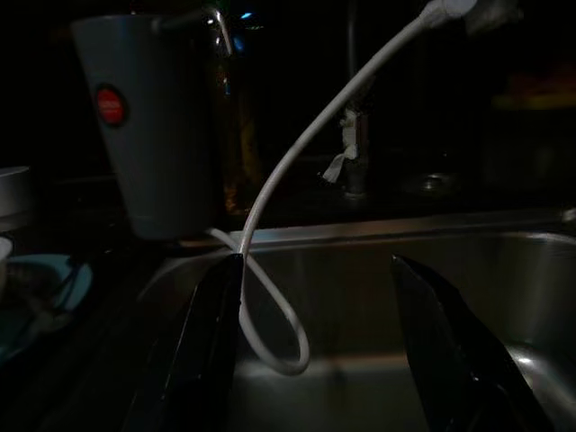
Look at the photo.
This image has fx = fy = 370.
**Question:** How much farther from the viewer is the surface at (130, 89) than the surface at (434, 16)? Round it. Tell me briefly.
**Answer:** by 7 cm

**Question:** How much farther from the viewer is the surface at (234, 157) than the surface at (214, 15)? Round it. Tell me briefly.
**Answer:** by 16 cm

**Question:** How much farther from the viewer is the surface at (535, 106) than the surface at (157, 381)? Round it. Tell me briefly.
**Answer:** by 36 cm

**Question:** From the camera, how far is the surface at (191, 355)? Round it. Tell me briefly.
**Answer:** The depth is 7 cm.

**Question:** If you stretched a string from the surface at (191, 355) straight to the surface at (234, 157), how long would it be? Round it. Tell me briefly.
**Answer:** Roughly 40 cm.

